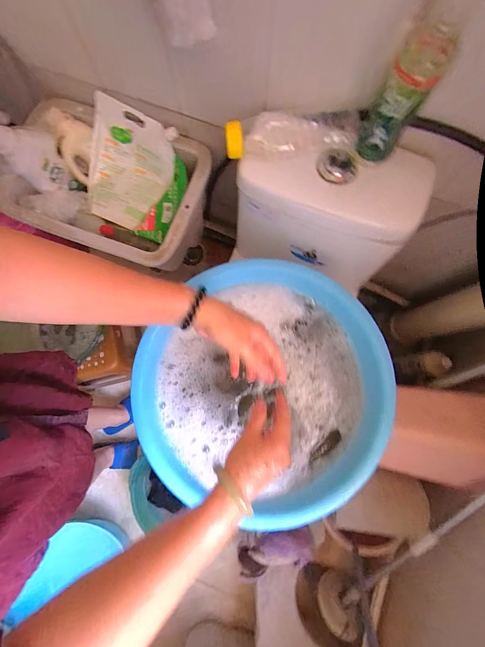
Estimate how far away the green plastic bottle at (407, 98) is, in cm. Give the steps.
Opposite edges: (444, 24), (367, 161)
Actual span ≈ 23.6 cm
Apparent span = √((444 - 367)² + (161 - 24)²) = 157 px
Focal length ≈ 280 px
Distance from the camera = focal length × actual span / apparent span = 280 × 23.6 / 157 = 42.1 cm
